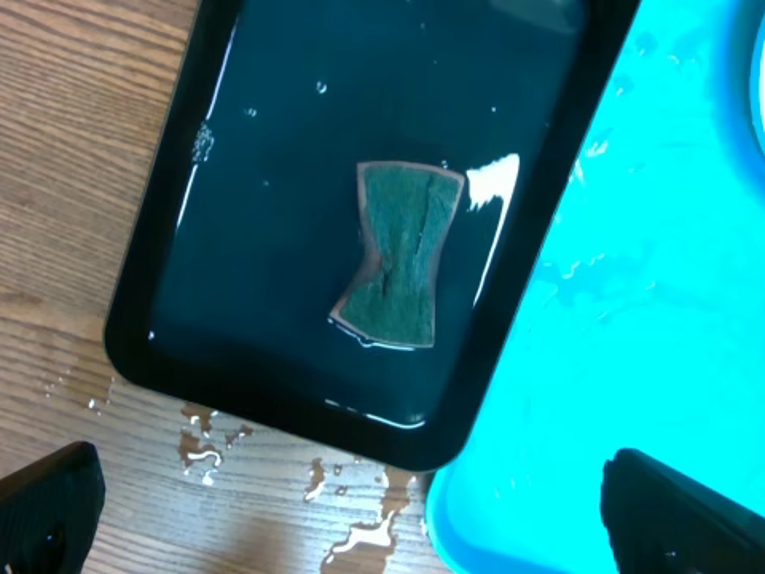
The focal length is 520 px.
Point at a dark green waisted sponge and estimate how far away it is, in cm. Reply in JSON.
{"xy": [410, 192], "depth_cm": 25.2}
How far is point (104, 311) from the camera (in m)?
0.29
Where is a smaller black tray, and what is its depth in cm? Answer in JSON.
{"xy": [337, 85], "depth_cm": 26.8}
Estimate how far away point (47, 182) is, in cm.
27.4
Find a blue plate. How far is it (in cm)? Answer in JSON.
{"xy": [682, 356], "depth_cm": 29.5}
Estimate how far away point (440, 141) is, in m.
0.27
